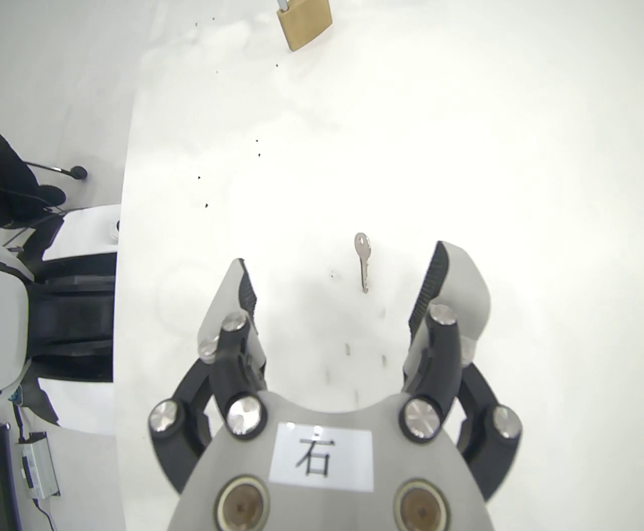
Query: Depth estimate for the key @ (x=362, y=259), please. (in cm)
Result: 16.0 centimetres
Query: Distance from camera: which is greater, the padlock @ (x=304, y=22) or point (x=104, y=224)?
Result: point (x=104, y=224)
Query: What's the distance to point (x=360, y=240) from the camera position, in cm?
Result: 16.2 centimetres
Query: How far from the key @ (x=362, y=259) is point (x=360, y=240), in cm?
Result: 1.3 centimetres
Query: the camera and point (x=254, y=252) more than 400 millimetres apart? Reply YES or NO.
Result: NO
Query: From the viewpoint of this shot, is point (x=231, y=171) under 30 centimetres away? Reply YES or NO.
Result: YES
